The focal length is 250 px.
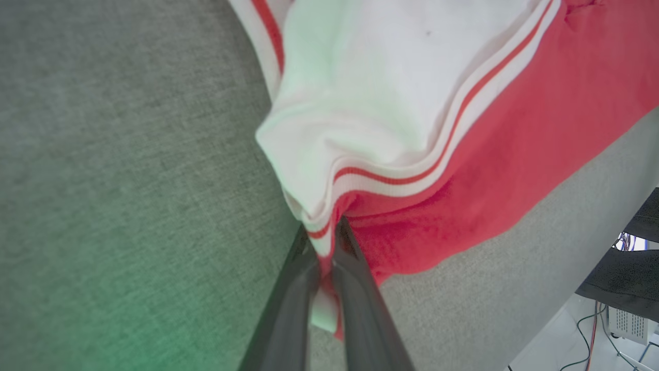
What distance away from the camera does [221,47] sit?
0.257 feet

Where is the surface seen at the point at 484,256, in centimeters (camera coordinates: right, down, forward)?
(8.4, 3.9, 13.8)

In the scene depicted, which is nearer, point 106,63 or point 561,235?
point 106,63

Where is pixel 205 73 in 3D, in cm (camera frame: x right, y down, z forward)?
(-3.9, -3.5, 7.8)

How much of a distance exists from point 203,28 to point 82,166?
5.5 centimetres

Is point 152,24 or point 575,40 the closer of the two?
point 152,24

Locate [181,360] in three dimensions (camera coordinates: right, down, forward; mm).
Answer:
(-52, 61, 87)

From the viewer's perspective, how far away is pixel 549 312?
18.9 centimetres

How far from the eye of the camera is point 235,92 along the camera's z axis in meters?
0.081

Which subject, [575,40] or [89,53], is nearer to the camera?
[89,53]

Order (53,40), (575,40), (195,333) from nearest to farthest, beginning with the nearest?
(53,40) → (195,333) → (575,40)

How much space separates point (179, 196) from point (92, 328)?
4.9 cm

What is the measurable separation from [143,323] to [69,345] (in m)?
0.022

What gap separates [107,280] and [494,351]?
0.218 meters

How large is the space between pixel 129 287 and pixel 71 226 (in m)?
0.025

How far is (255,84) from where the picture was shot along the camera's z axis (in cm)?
8.3

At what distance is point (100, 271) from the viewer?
0.075 m

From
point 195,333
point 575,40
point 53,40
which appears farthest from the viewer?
point 575,40

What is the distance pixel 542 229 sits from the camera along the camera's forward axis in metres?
0.157

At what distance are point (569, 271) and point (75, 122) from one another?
11.60 inches

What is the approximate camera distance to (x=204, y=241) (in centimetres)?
8.4

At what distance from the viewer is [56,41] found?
0.064m

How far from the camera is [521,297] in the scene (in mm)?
164
